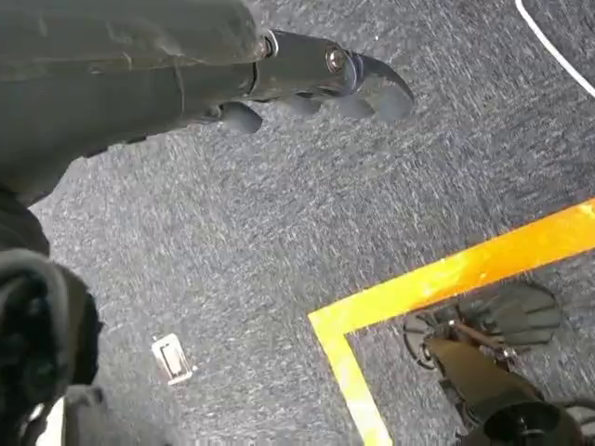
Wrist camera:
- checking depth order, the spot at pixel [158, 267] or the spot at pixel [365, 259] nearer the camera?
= spot at pixel [365, 259]
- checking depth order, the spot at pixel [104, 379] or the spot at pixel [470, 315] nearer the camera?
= spot at pixel [470, 315]
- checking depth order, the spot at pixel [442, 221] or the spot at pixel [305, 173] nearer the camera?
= spot at pixel [442, 221]
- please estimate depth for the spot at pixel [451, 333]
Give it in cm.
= 57.2
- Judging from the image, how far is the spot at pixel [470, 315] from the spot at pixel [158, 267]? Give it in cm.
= 74.2
